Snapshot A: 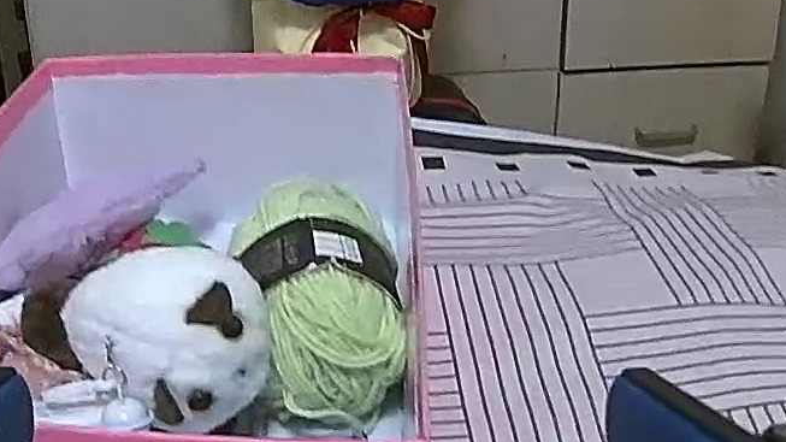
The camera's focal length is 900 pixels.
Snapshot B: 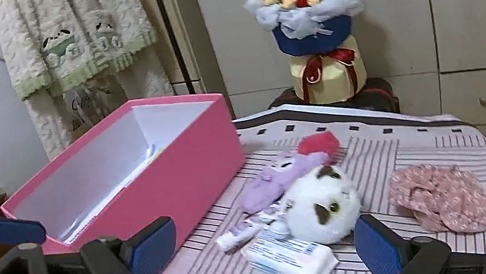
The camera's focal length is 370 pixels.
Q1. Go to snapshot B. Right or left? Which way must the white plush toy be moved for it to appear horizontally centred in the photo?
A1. left

